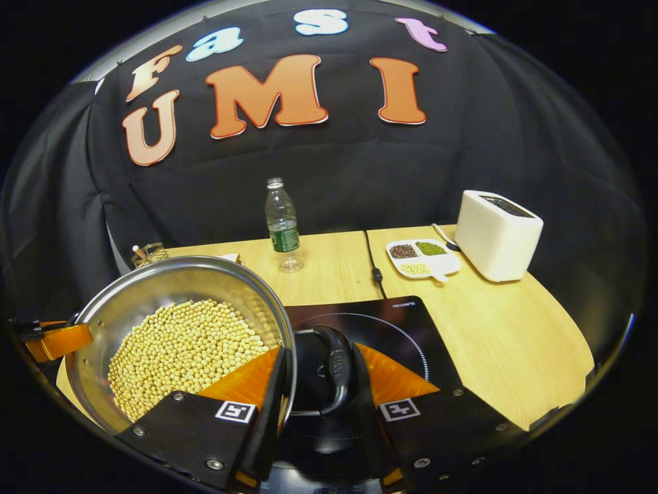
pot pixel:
<149, 302>
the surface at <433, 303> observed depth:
35.2 cm.
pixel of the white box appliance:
<497, 233>
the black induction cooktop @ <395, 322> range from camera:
26.5 cm.
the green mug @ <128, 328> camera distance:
Not found.
